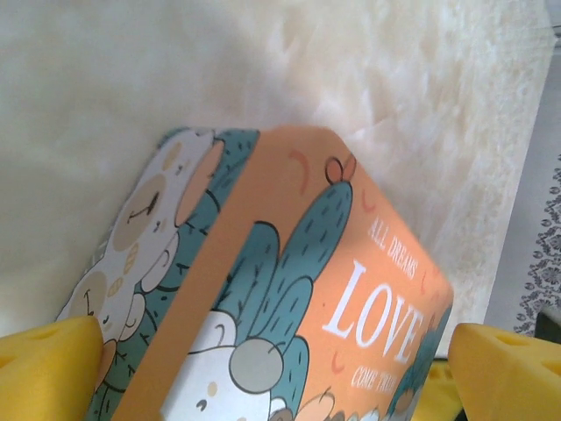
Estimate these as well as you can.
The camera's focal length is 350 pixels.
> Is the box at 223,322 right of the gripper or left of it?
left
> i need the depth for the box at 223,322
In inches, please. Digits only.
2.8
